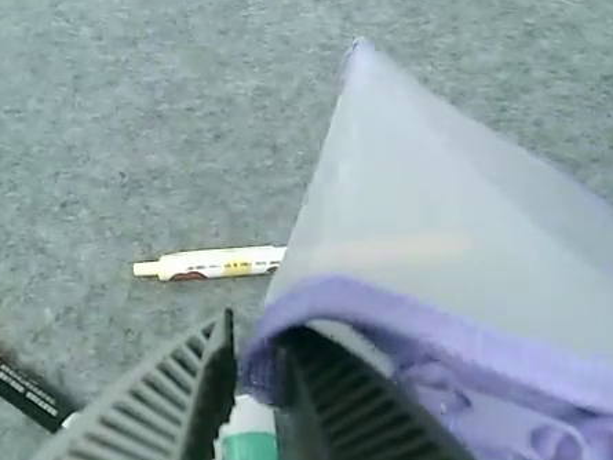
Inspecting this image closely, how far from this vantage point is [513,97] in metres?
0.348

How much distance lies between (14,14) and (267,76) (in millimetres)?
147

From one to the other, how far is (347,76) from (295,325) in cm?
24.6

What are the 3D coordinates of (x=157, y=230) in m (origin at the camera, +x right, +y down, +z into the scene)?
(-0.064, 0.000, 0.266)

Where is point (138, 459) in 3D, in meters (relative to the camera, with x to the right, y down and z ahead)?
(-0.023, 0.032, 0.086)

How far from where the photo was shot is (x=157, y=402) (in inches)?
3.84

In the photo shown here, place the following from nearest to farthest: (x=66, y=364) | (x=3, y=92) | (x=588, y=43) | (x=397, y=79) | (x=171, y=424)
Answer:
1. (x=171, y=424)
2. (x=66, y=364)
3. (x=3, y=92)
4. (x=397, y=79)
5. (x=588, y=43)

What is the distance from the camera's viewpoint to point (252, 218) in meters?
0.276

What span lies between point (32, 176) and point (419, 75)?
0.690ft

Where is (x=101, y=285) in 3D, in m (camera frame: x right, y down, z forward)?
(-0.082, 0.022, 0.247)

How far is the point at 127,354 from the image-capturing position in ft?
0.755

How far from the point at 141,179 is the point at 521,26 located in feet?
0.840

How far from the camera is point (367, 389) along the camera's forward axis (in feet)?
0.337

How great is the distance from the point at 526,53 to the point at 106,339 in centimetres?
28.9

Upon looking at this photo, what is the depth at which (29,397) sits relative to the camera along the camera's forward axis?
206mm

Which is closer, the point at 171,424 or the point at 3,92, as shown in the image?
the point at 171,424

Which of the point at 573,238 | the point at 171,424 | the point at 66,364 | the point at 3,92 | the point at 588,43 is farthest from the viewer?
the point at 588,43

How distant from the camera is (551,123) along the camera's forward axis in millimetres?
338

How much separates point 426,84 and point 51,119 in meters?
0.198

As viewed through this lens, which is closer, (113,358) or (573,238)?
(113,358)

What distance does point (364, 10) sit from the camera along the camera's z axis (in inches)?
15.10

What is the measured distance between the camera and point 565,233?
0.273 m

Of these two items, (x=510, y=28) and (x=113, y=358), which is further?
(x=510, y=28)
